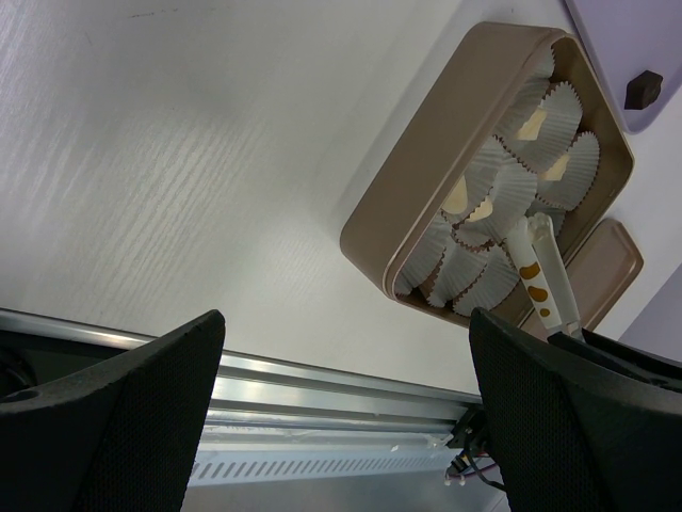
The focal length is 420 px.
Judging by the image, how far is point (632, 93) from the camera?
1.233 ft

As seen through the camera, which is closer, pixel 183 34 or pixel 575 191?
pixel 183 34

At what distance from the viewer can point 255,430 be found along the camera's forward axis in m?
0.340

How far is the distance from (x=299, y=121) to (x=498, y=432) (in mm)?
182

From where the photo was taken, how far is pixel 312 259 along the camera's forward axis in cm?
28.6

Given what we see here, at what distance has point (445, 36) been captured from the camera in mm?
252

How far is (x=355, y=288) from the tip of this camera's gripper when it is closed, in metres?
0.174

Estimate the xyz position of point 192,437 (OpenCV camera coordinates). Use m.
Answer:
(-0.044, 0.051, 0.119)

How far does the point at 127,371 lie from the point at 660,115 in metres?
0.531

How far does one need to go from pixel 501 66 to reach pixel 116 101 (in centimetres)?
19.7

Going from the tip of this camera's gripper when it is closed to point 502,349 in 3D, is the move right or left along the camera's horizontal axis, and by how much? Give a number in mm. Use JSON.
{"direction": "right", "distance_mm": 45}

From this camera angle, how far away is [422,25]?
9.45 inches

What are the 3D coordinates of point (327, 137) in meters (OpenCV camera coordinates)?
(-0.011, -0.071, 0.246)

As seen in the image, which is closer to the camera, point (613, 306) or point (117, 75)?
point (117, 75)

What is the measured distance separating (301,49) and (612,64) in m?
0.284

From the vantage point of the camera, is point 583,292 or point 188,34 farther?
point 583,292

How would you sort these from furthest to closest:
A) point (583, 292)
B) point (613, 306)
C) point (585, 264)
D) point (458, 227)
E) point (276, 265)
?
point (613, 306) → point (583, 292) → point (585, 264) → point (458, 227) → point (276, 265)

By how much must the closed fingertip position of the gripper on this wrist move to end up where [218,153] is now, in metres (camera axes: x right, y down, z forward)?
(-0.064, -0.073, 0.068)

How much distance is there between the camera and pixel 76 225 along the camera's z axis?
0.198 metres

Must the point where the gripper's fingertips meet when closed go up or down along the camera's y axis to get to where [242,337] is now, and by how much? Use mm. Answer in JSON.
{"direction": "down", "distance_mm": 36}

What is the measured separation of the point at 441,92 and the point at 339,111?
0.066 meters

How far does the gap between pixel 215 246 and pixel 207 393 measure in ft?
0.415

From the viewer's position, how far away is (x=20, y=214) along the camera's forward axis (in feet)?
0.604

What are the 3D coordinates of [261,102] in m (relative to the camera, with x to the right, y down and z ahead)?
(-0.044, -0.080, 0.215)

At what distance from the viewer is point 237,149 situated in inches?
8.70

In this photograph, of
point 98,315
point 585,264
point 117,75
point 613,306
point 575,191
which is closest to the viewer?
point 117,75

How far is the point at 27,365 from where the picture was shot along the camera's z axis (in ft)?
0.687
